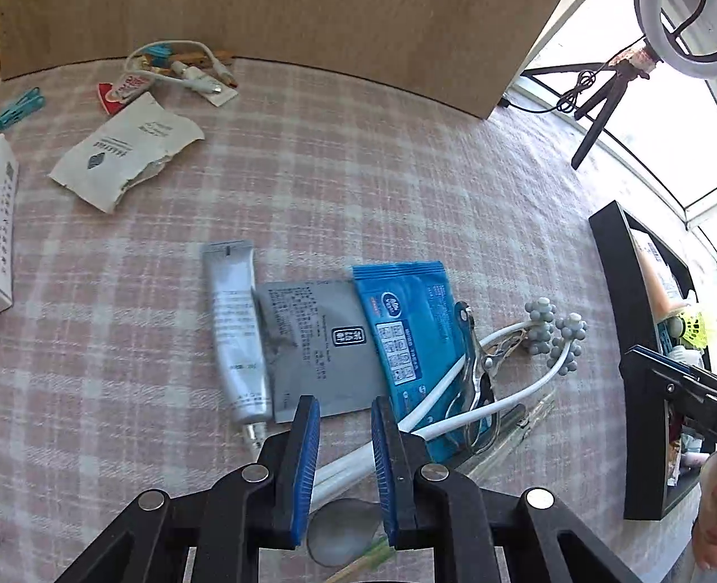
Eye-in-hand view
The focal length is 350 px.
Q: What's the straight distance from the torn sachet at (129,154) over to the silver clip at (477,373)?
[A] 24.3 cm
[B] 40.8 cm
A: [A]
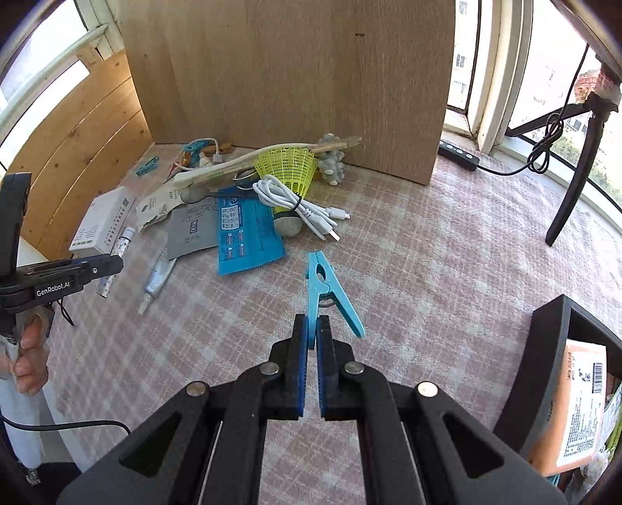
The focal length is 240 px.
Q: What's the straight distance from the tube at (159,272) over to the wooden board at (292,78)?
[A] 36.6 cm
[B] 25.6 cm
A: [B]
